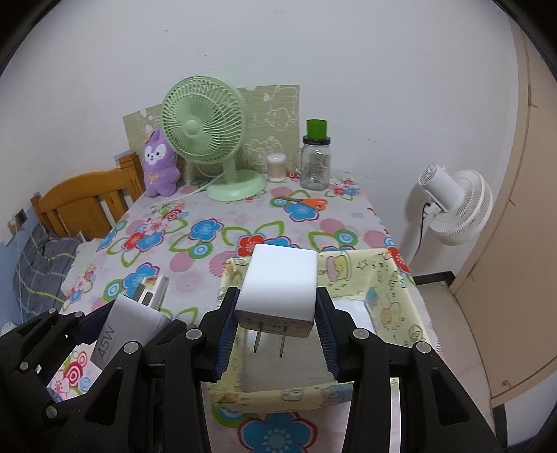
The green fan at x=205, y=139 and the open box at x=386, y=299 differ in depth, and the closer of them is the open box.
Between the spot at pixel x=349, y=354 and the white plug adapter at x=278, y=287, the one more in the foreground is the spot at pixel x=349, y=354.
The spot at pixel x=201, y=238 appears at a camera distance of 42.8 centimetres.
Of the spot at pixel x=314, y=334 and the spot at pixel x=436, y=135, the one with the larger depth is the spot at pixel x=436, y=135.
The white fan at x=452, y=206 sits 51.2 centimetres from the camera.
